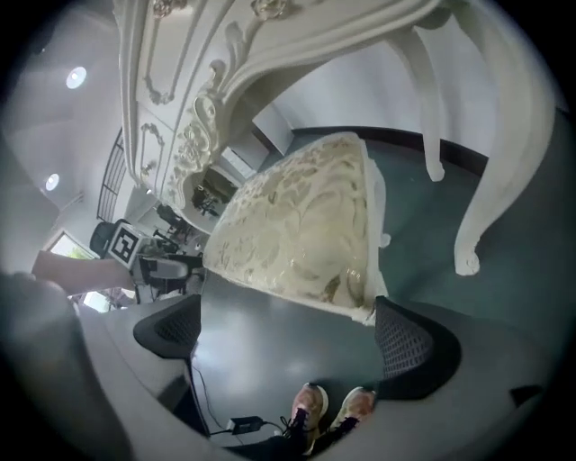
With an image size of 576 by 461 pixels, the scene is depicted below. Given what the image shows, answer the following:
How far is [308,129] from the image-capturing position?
4.691ft

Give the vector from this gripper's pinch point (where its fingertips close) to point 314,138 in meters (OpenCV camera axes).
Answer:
(0.314, -1.088, 1.261)

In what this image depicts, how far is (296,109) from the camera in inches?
49.02

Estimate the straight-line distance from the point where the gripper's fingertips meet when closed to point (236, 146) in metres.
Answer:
2.249

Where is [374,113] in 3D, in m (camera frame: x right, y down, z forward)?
(0.512, -0.676, 0.572)

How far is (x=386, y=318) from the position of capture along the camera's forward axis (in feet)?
0.253

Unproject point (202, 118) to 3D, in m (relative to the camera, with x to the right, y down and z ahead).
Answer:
(-0.122, -0.160, 0.145)

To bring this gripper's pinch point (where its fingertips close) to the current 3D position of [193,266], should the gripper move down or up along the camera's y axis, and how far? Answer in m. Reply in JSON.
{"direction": "down", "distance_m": 0.039}

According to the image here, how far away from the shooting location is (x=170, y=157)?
9.19 inches

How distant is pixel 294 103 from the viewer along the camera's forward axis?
117.5 centimetres

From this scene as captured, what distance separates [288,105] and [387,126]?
1.292 metres

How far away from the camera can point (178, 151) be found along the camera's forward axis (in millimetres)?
215

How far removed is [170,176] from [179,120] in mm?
201

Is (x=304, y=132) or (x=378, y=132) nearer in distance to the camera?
(x=378, y=132)

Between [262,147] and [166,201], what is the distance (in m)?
2.122

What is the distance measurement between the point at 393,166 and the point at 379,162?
0.094 metres

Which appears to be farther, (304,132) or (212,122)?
(304,132)

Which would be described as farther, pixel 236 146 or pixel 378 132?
pixel 236 146

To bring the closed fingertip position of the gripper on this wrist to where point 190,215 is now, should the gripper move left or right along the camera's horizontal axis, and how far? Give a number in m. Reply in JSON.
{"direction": "left", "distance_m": 0.432}

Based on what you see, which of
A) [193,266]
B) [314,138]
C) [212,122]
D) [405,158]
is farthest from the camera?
[314,138]

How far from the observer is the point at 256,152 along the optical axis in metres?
2.018

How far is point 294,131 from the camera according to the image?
1767 mm

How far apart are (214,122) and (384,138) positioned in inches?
37.97

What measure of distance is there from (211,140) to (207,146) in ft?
0.061

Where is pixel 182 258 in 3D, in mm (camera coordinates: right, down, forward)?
(-251, 71, 274)

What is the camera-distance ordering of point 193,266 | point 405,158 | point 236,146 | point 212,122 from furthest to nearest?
1. point 236,146
2. point 405,158
3. point 193,266
4. point 212,122

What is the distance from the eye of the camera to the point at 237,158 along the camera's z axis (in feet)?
5.974
